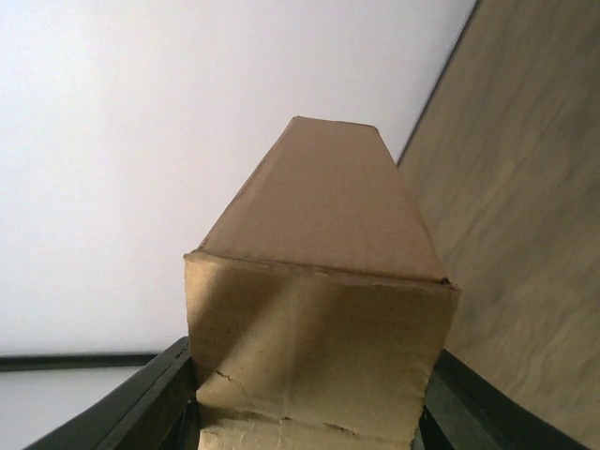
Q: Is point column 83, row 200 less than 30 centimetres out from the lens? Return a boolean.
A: False
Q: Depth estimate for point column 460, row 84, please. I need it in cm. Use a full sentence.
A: In this image, the depth of point column 460, row 84 is roughly 39.7 centimetres.
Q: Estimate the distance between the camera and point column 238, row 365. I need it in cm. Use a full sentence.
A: By my estimate, point column 238, row 365 is 6.9 centimetres from the camera.
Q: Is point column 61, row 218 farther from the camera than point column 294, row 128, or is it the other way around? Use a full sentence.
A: Looking at point column 61, row 218 and point column 294, row 128, the one further back is point column 61, row 218.
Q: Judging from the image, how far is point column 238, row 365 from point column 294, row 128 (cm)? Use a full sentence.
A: Point column 238, row 365 and point column 294, row 128 sit about 10.5 centimetres from each other.
